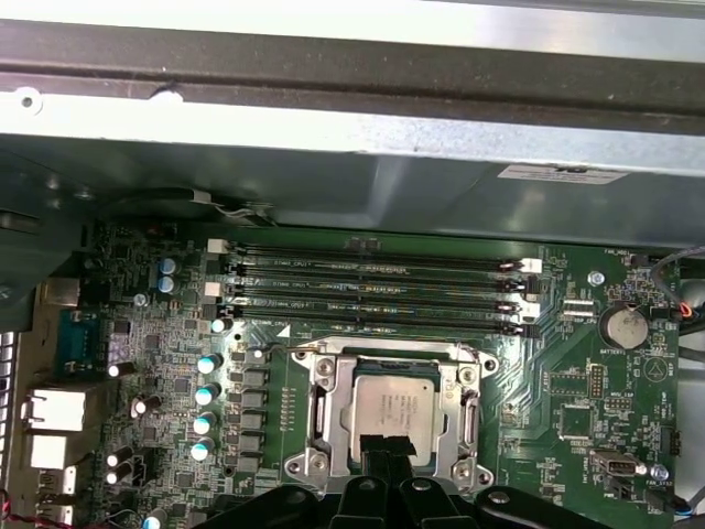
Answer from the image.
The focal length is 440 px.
**Question:** The cpu cover located at (x=329, y=395) or the surface at (x=34, y=201), farther from camera? Answer in a sentence.
**Answer:** As for the cpu cover located at (x=329, y=395) and the surface at (x=34, y=201), the farther away is the cpu cover located at (x=329, y=395).

**Question:** Range to the surface at (x=258, y=147) in mm? Roughly is fine. Answer in a sentence.
**Answer:** From the lens, the surface at (x=258, y=147) is about 72 mm away.

**Question:** Let me check the distance from the cpu cover located at (x=329, y=395) to the surface at (x=34, y=201). Answer in mm. Roughly is fine. Answer in a sentence.
**Answer:** A straight line from the cpu cover located at (x=329, y=395) to the surface at (x=34, y=201) would be 142 mm long.

**Question:** What's the straight distance from the surface at (x=99, y=111) over to the surface at (x=258, y=147) in mm? Roughly is fine. Answer in a sentence.
**Answer:** The surface at (x=99, y=111) and the surface at (x=258, y=147) are 27 mm apart.

**Question:** Depth estimate for the surface at (x=687, y=430), please. Answer in mm. Roughly is fine. Answer in a sentence.
**Answer:** The surface at (x=687, y=430) lies at roughly 229 mm from the camera.

**Question:** Between the surface at (x=106, y=299) and the surface at (x=99, y=111), which is further from where the shot was taken? Answer in a sentence.
**Answer:** Of the two, the surface at (x=99, y=111) and the surface at (x=106, y=299), the farther is the surface at (x=106, y=299).

